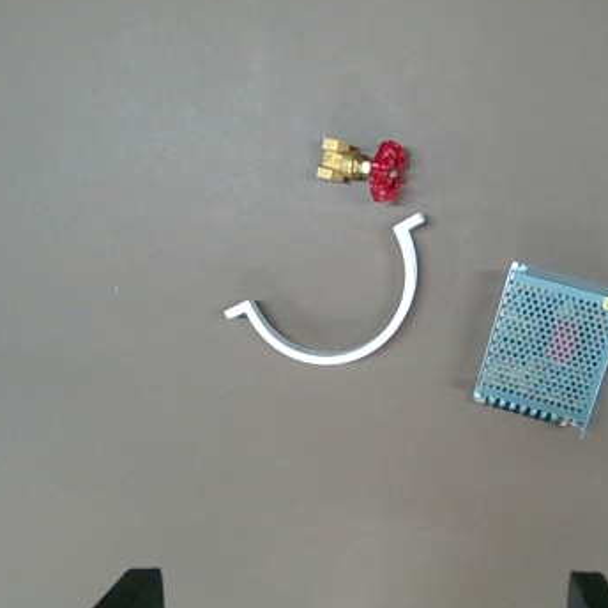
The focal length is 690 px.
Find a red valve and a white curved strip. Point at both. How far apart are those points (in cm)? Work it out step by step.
Red valve: at (389, 165), depth: about 56.3 cm
White curved strip: at (248, 308), depth: about 61.7 cm
Offset across the image: about 17.2 cm
Depth offset = 61.7 - 56.3 = 5.4 cm
Distance = sqrt(offset across the image^2 + depth offset^2) = sqrt(17.2^2 + 5.4^2) = 18.0 cm
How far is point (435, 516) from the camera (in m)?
0.66
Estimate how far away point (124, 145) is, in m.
0.62
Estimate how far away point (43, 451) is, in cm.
69.0
